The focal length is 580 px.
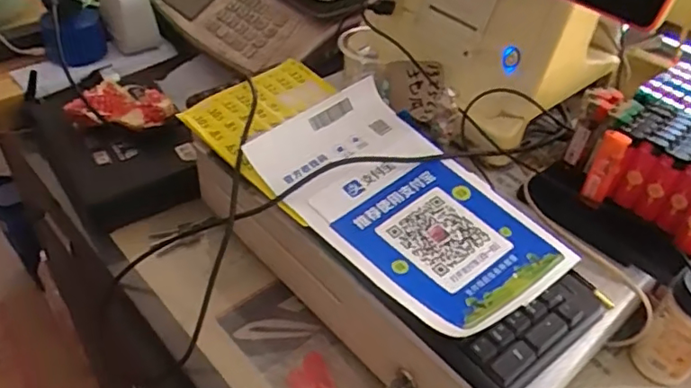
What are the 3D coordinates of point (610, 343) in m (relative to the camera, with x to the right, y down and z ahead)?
(0.252, 0.142, 0.548)

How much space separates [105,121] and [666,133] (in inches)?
22.78

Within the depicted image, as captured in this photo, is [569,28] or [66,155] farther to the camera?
[66,155]

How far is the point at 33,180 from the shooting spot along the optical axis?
71.3 cm

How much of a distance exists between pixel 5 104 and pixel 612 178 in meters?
0.71

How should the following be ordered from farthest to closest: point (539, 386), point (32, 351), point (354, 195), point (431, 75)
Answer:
1. point (32, 351)
2. point (431, 75)
3. point (354, 195)
4. point (539, 386)

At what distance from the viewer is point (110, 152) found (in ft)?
2.16

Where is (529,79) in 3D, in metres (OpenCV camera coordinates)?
(0.170, -0.106, 0.534)

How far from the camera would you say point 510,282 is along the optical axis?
0.44 metres

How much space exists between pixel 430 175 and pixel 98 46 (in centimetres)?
56.1

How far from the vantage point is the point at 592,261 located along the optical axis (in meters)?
0.49

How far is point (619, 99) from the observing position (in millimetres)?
528

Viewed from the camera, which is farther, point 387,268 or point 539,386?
point 387,268

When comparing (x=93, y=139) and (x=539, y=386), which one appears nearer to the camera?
(x=539, y=386)

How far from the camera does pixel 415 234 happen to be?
0.47 m

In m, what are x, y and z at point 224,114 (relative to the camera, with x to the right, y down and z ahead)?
(-0.121, -0.080, 0.577)

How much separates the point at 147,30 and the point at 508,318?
66.1 cm

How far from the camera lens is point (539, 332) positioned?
0.41m

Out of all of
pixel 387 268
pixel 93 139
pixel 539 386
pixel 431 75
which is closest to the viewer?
pixel 539 386

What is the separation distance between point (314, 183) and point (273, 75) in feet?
0.58

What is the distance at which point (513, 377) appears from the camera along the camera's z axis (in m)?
0.39

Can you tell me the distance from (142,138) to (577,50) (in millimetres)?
473

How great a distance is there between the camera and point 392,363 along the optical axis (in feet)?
1.60
